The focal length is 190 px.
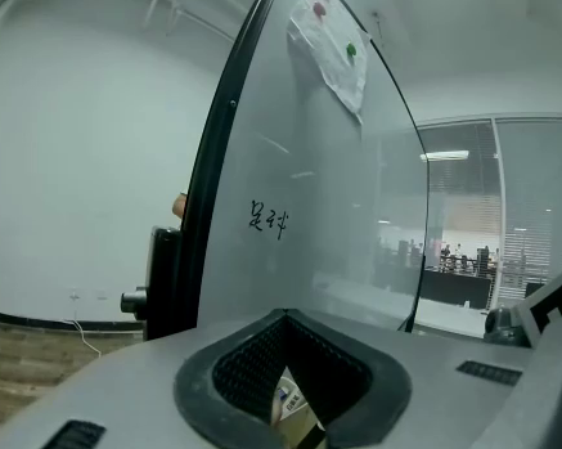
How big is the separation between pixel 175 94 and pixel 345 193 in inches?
79.92

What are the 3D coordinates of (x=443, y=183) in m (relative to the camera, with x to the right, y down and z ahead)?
(1.449, -0.354, 1.404)

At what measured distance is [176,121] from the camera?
60.74 inches

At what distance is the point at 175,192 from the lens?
1.61 meters

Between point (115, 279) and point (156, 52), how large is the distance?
7.026ft

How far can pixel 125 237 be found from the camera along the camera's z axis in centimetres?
136.0

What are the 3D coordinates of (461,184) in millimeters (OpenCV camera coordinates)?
(1565, -329, 1296)

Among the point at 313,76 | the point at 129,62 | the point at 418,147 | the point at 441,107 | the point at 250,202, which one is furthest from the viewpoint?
the point at 441,107

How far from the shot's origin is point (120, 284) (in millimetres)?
1339

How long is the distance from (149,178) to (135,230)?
465mm

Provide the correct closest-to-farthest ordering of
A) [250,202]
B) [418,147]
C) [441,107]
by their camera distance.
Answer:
[250,202], [418,147], [441,107]

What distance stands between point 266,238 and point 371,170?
10.26 inches

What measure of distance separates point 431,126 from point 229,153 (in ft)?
7.34

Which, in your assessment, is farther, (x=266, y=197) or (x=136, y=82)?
(x=136, y=82)

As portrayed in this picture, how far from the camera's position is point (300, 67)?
19.0 cm

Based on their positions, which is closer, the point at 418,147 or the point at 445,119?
the point at 418,147

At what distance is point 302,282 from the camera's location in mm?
227

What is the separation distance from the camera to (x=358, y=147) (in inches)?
11.52

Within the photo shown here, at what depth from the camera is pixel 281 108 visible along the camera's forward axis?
17.9 cm

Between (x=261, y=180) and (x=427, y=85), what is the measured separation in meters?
2.57

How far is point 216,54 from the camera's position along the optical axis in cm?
168.9

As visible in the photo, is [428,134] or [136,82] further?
[428,134]

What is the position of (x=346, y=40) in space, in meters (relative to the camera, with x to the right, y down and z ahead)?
(0.117, -0.329, 0.253)
